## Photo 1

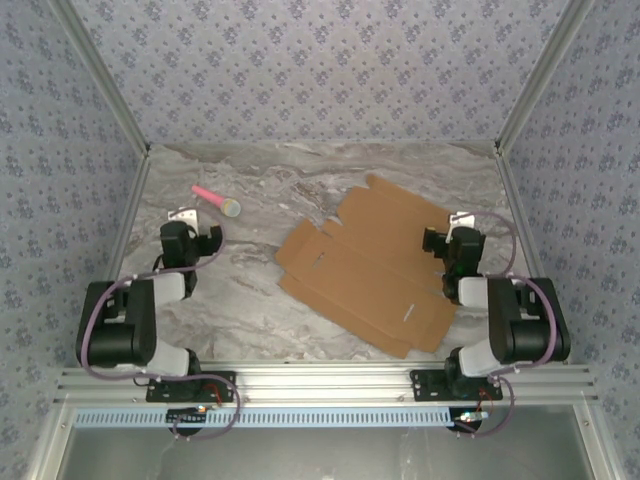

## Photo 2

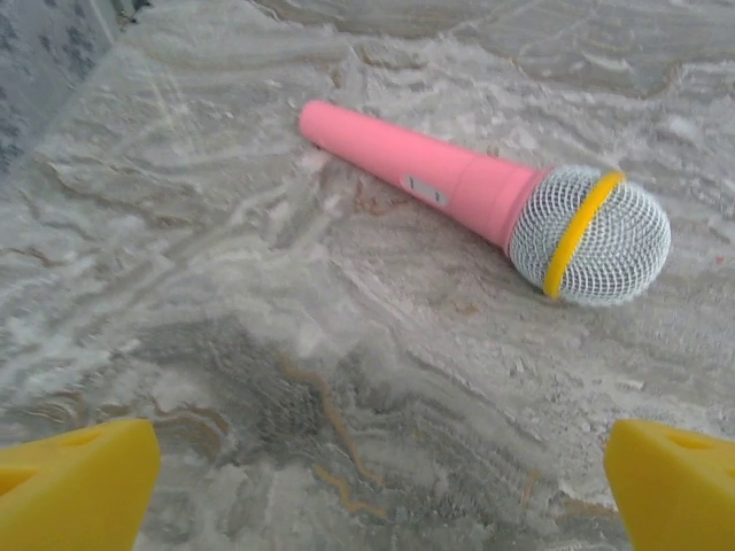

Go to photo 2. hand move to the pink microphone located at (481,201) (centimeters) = right: 4.1, up: 2.1, forward: 10.8
